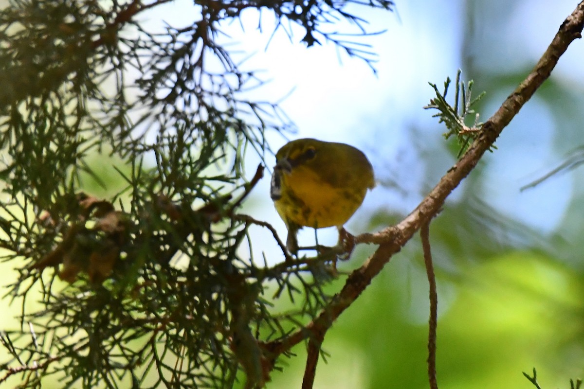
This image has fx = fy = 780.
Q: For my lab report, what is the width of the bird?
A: approximately 6.2 cm
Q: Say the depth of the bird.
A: approximately 46.4 cm
